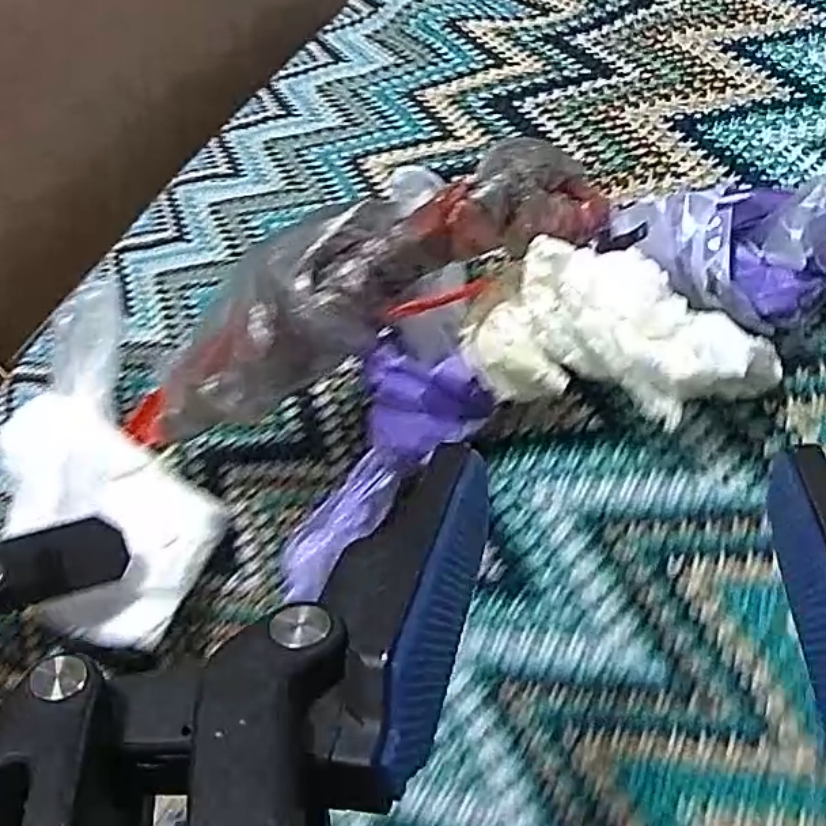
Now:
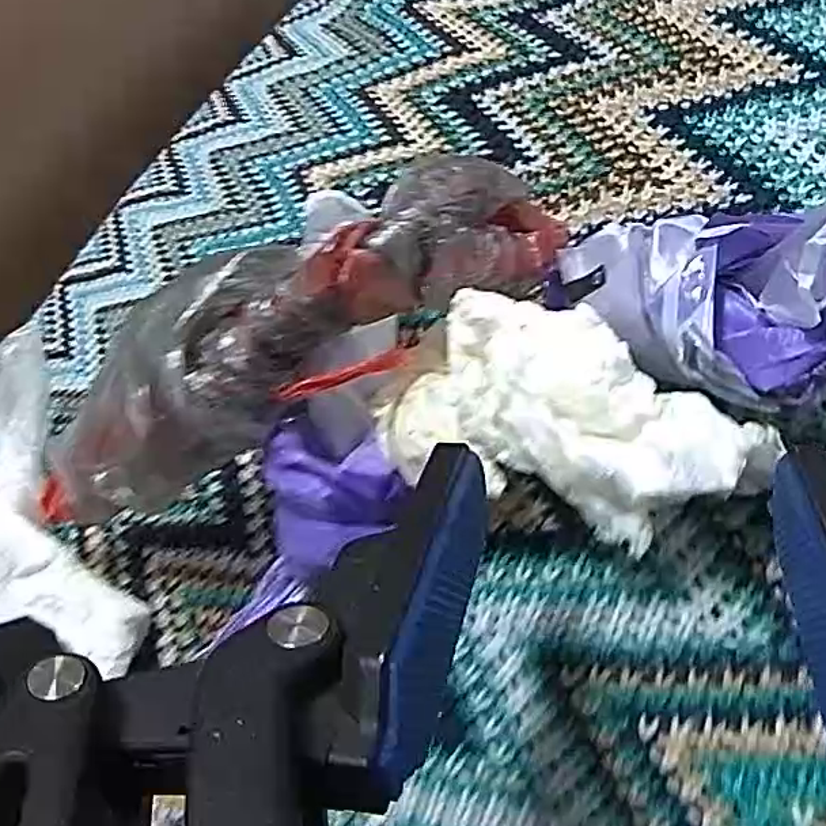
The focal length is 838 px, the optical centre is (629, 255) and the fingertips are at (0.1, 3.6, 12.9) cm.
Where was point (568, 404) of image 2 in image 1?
[625, 313]
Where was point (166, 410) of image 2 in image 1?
[287, 325]
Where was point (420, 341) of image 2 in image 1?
[498, 278]
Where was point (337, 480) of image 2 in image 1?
[431, 380]
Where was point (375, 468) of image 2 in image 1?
[460, 373]
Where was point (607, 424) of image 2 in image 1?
[653, 329]
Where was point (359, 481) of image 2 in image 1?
[448, 381]
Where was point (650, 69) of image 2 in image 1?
[667, 87]
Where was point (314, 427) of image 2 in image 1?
[405, 344]
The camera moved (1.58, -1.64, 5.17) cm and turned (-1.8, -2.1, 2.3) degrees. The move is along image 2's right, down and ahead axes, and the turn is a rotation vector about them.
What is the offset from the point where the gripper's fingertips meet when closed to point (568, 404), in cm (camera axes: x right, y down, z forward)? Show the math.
Match in image 1: (625, 313)
Lens distortion: small
Without the rotation = (625, 313) rotated by (1.8, 2.1, -2.3) degrees = (657, 286)
Parallax in y = 286 - 404 = -118 px
Pixels from centre = 286 - 255 = 31 px
Depth = (focal length * move down - pixels from centre * move ahead) / parallax = (838 * (-1.64) - 31 * 5.17) / (-118) = (-1374.32 - 160.27) / (-118) = -1534.59 / (-118) = 13.0 cm
Right of the camera = (x - centre x) * depth / focal length = (568 - 629) * 13.0 / 838 = -0.9 cm
Down from the camera = (y - centre y) * depth / focal length = (404 - 255) * 13.0 / 838 = 2.3 cm
Offset = (right, down, depth) - fingertips = (-0.9, 2.3, 13.0) - (0.1, 3.6, 12.9) = (-1.0, -1.3, 0.1) cm
If I closed now, would that point be between the fingertips? maybe
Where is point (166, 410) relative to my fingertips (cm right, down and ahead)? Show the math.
Match in image 1: (287, 325)
Lens distortion: too large to triangulate
Depth: about 14.5 cm
Right of the camera: about -9.1 cm
Down from the camera: about 3.1 cm
Offset = (right, down, depth) - fingertips = (-9.1, 3.1, 14.5) - (0.1, 3.6, 12.9) = (-9.2, -0.5, 1.6) cm
If I closed now, would that point be between the fingertips? no
